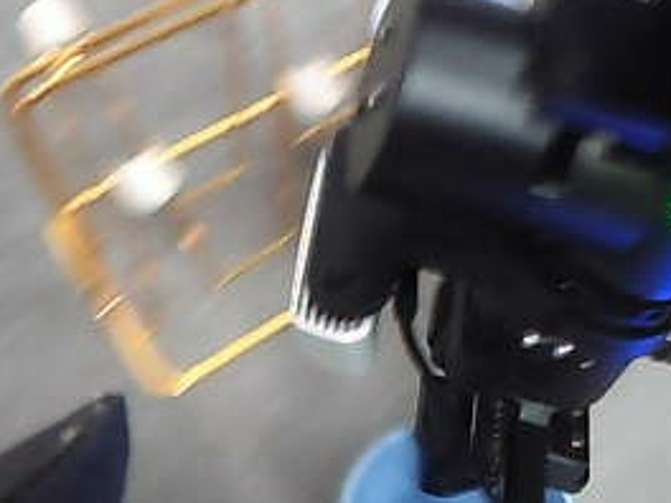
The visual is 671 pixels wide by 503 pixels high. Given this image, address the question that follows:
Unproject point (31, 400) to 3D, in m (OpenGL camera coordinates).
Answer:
(-0.147, -0.072, -0.590)

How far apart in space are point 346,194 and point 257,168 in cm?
33.3

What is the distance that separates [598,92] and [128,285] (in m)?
0.395

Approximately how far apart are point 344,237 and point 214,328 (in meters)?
0.273

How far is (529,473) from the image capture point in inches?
14.43

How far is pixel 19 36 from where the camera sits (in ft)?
2.348

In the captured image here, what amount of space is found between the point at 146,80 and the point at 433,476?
1.178ft

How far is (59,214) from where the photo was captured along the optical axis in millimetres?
514

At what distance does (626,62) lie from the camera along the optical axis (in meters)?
0.268

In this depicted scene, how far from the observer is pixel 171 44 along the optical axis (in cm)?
70.5

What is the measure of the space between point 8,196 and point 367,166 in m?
0.403

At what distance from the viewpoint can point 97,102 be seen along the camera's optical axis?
685mm

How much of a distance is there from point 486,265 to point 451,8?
0.245 feet

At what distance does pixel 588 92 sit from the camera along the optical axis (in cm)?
26.4

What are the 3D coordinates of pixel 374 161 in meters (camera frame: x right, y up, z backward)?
(0.010, 0.023, -0.293)

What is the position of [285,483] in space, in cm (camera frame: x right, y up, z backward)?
(-2.3, -11.0, -55.7)

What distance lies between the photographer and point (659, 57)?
269 mm

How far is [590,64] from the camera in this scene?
0.874 ft
